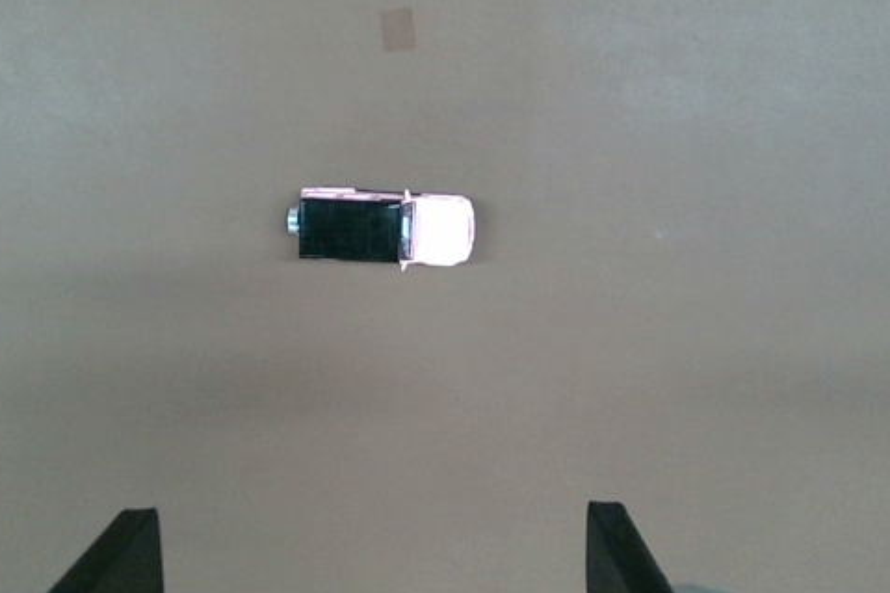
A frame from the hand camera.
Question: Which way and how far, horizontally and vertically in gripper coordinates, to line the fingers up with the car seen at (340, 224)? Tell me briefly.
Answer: Move the gripper 4.8 centimetres left and 4.8 centimetres up.

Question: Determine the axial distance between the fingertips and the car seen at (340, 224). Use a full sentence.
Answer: The approach-axis offset between the TCP and the car seen at (340, 224) is 34.4 centimetres.

